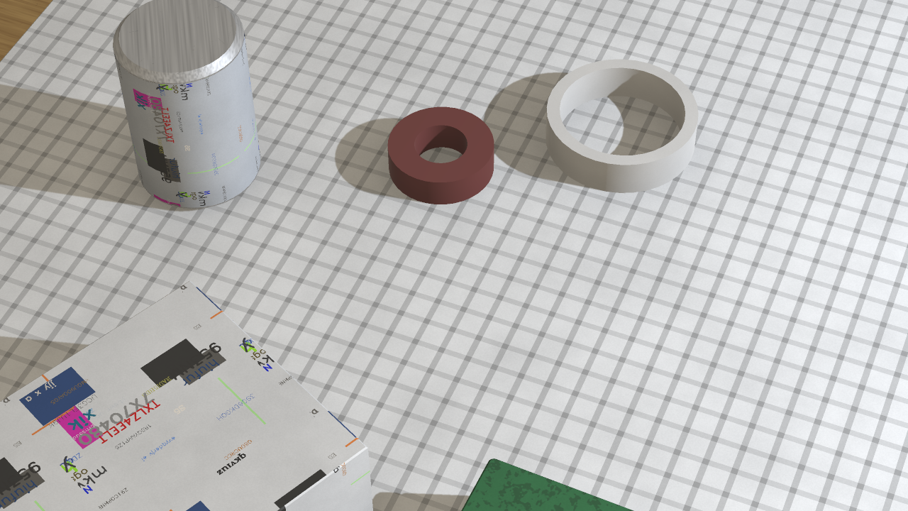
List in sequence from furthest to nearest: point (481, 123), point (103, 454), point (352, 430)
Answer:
point (481, 123)
point (352, 430)
point (103, 454)

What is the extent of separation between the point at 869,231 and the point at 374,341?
0.982 feet

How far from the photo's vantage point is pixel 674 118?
1.13 meters

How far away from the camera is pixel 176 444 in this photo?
897 mm

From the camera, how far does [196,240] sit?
1.07 m

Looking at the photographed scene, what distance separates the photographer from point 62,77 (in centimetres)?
116.8

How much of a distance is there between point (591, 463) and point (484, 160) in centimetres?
21.3

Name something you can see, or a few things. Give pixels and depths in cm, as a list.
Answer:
- can [188, 101]: 102.0 cm

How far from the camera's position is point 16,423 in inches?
35.71

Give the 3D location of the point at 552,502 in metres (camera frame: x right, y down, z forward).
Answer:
(0.049, 0.123, 0.908)

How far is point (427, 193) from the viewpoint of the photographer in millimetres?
1085

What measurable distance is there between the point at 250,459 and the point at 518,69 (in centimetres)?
38.0

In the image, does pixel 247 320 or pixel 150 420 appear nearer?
pixel 150 420

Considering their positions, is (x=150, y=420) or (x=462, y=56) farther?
(x=462, y=56)

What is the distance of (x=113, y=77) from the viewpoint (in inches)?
45.95

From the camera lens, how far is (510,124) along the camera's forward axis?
1.14 metres

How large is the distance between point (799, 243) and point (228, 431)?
36.6 centimetres

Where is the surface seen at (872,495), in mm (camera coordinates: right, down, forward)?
(218, 125, 951)
